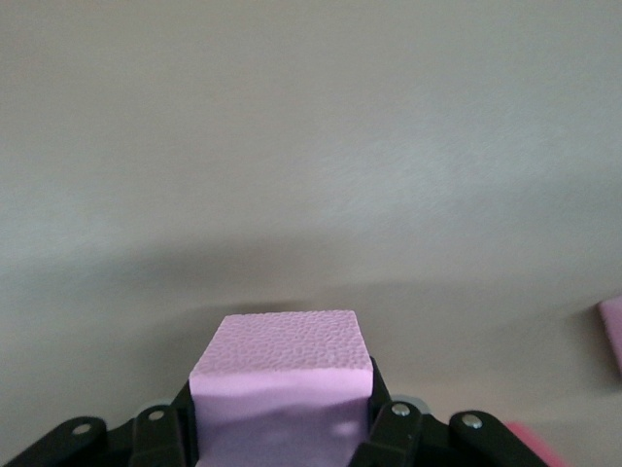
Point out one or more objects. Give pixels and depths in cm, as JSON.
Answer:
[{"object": "small matte light pink cube", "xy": [282, 384], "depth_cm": 11.7}]

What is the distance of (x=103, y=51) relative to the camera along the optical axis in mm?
244

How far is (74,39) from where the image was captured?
24.3 centimetres

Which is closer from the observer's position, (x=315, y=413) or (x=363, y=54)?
(x=315, y=413)

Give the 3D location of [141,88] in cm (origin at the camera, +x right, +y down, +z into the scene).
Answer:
(-11.3, -9.6, 24.5)

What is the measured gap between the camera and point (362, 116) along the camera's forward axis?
24.7cm

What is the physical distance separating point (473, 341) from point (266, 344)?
0.566ft

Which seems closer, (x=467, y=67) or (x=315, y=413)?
(x=315, y=413)

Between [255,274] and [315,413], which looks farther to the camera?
[255,274]

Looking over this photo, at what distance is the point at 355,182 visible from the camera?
249mm

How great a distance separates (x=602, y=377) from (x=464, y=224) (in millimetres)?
143

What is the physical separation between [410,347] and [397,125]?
14.9 cm

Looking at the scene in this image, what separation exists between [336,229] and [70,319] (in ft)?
0.618

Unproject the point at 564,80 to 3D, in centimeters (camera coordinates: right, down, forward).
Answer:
(16.7, -10.3, 24.8)

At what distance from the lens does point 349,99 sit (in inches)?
9.71

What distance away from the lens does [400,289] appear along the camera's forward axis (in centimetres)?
25.1

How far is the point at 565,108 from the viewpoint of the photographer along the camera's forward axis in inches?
9.78

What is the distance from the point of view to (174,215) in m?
0.248
